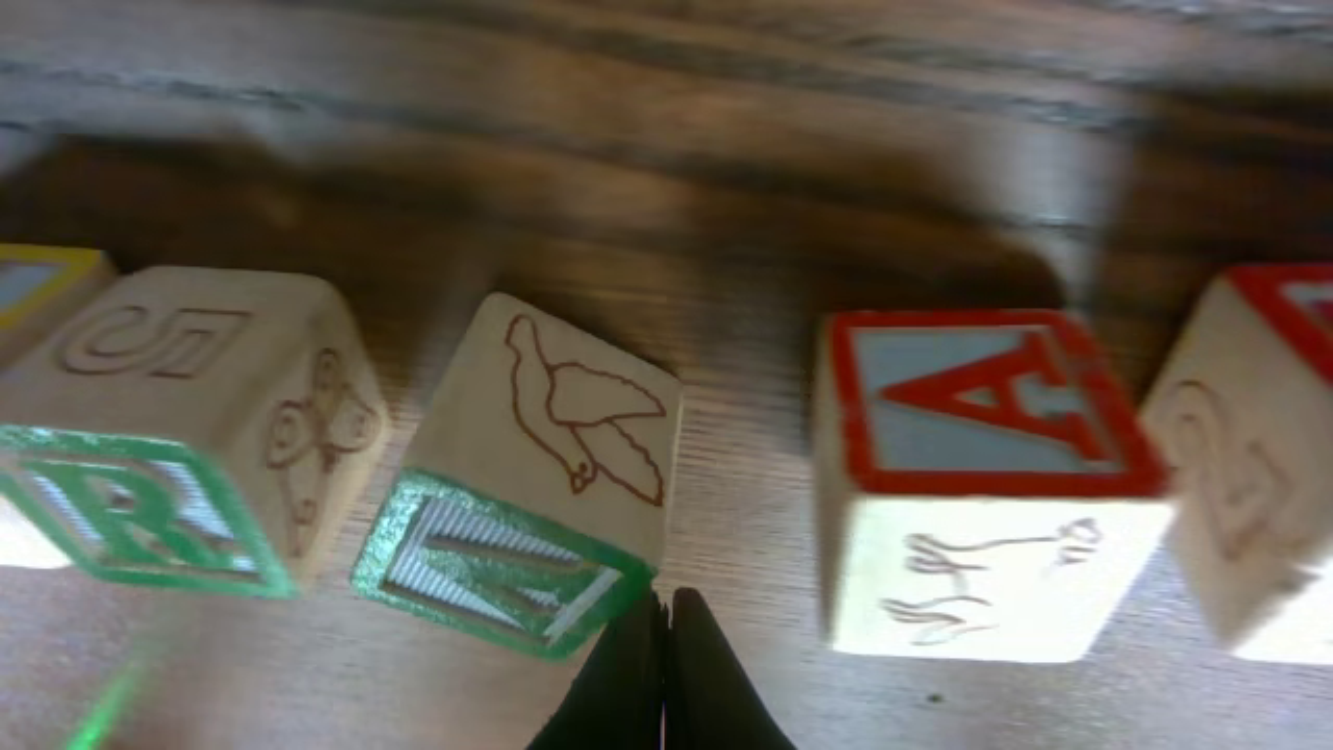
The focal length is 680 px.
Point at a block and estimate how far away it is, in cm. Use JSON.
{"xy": [511, 553], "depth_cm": 7.7}
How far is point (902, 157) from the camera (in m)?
0.071
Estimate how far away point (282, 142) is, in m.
0.077
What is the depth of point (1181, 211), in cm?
7.2
